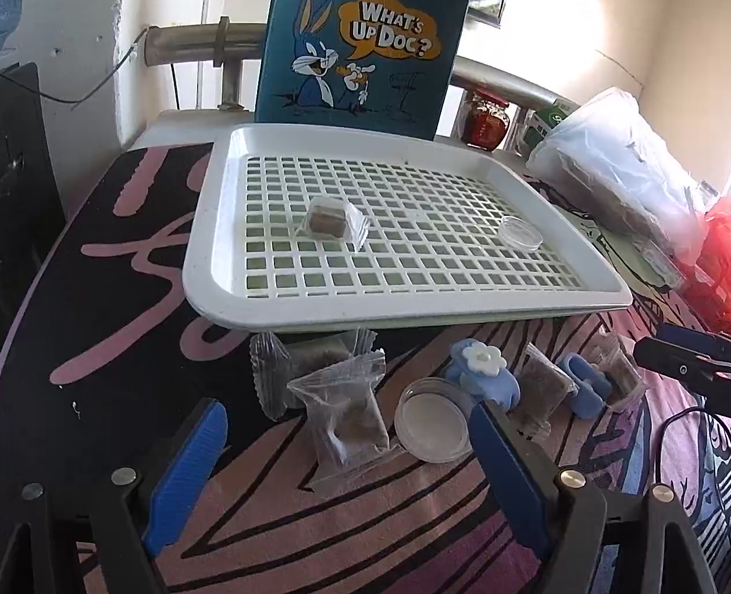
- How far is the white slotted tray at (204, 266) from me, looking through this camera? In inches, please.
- Around 5.9in.
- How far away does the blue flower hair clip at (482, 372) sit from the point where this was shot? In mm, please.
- Around 158mm.
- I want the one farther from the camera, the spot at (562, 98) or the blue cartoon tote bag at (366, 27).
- The spot at (562, 98).
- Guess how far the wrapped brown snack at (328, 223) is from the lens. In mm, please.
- Around 216mm.
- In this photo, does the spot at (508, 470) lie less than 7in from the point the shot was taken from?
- Yes.
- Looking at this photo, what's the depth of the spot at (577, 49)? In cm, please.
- Around 142.8cm.
